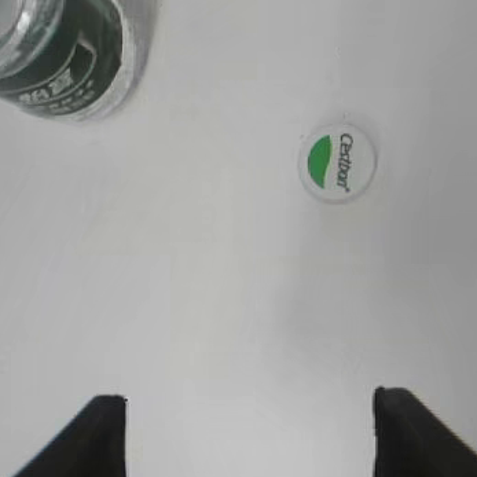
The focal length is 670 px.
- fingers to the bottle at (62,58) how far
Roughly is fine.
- 0.17 m
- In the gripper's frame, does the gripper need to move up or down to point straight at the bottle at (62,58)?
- up
